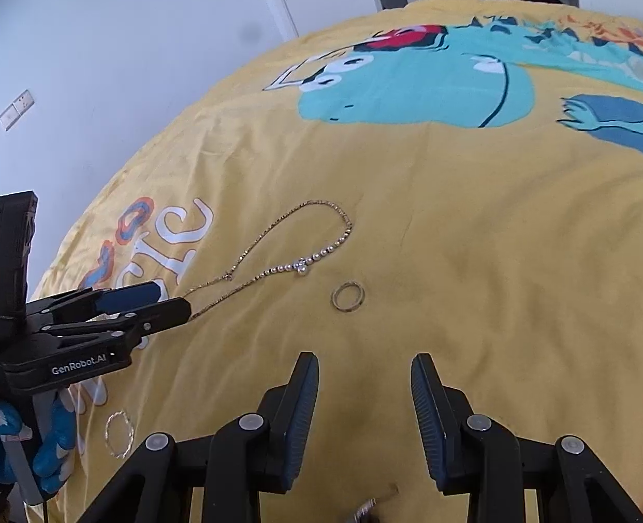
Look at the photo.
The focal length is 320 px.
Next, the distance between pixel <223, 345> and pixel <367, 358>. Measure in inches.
4.1 inches
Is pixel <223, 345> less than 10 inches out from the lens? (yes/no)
yes
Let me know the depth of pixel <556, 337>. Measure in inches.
5.2 inches
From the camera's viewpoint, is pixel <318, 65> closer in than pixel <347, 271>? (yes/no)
no
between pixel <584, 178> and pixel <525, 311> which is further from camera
pixel <584, 178>
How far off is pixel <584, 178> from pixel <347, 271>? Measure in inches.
7.8 inches
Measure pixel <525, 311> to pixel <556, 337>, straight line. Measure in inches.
0.9 inches
